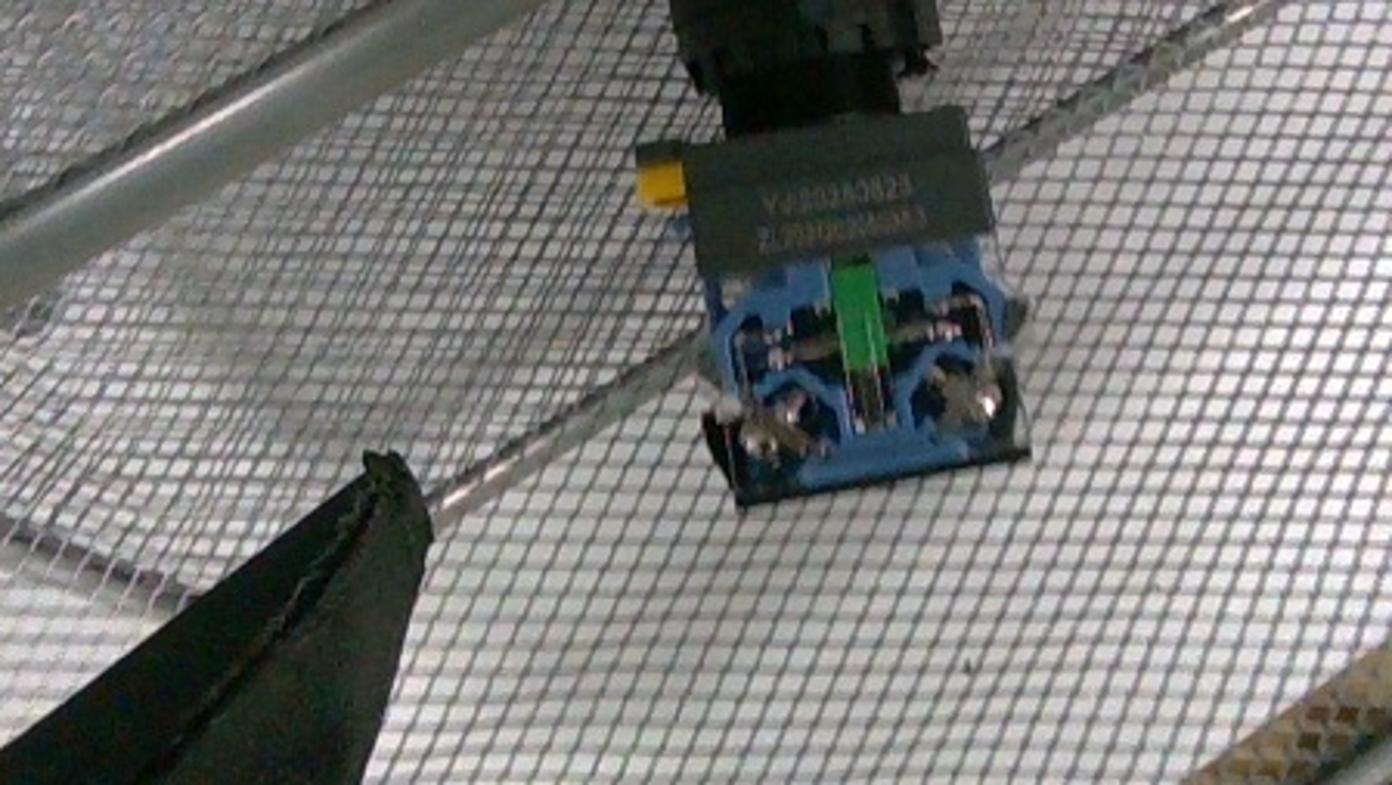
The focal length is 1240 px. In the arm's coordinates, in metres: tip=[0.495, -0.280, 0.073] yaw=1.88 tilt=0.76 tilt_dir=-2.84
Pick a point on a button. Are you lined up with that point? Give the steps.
Button: at (841, 265)
Where the gripper would land, going straight down: (869, 487)
Gap right in the picture ≈ -0.003 m
Gap up in the picture ≈ 0.024 m
Picture right, in the arm's axes = (cos(yaw), sin(yaw)) = (cos(1.88), sin(1.88)) = (-0.304, 0.953)
Picture up, in the arm's axes = (-sin(yaw), cos(yaw)) = (-0.953, -0.304)
Move = gap right · picture right + gap up · picture up = -0.003 · (-0.304, 0.953) + 0.024 · (-0.953, -0.304) = (-0.022, -0.010) m
Target = tip + move = (0.495, -0.280) + (-0.022, -0.010) = (0.473, -0.290) m
Distance to move = √((-0.022)² + (-0.010)²) = 0.024 m
Lined up (within 0.02 m)? 0.024 ≥ 0.02, so no
